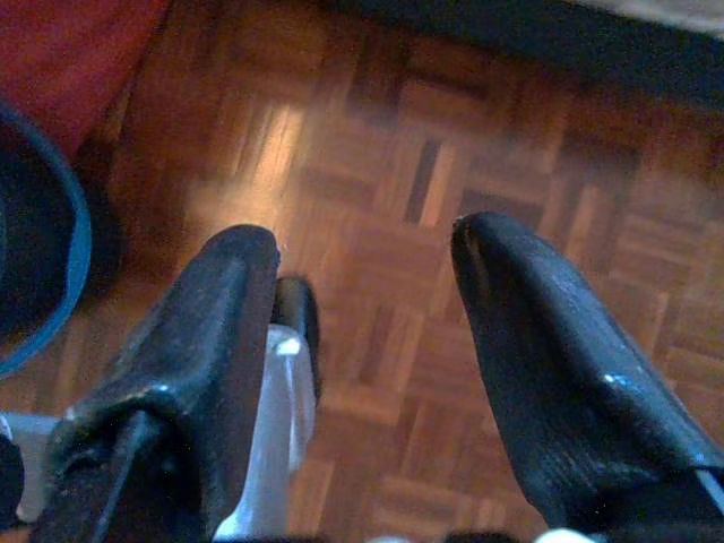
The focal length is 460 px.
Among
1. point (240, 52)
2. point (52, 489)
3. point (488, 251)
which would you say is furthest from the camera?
point (240, 52)

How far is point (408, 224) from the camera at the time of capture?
0.667m

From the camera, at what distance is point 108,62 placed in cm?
56.5

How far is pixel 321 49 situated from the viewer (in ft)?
2.087

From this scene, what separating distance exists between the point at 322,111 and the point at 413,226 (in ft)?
0.691

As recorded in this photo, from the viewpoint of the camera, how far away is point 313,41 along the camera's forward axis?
634 millimetres

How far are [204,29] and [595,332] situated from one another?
711mm

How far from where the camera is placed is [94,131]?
25.53 inches

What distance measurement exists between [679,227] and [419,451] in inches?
20.51

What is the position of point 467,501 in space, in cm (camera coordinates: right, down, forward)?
(17.0, 36.5, 71.6)

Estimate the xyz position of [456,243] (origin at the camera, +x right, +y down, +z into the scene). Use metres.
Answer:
(0.021, -0.006, 0.101)

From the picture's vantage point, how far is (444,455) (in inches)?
27.63

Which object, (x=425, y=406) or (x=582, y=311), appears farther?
(x=425, y=406)

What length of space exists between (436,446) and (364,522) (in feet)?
0.570

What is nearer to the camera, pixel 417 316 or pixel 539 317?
pixel 539 317

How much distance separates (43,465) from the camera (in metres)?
0.061

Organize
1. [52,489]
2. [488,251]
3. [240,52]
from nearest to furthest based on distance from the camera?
[52,489] < [488,251] < [240,52]

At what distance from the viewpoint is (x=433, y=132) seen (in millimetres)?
654

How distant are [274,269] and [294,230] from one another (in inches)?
22.96

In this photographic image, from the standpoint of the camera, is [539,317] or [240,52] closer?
[539,317]

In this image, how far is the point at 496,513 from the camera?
2.351 ft

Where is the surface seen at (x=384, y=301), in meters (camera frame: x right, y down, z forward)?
(0.036, 0.046, 0.676)

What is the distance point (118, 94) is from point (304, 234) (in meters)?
0.320
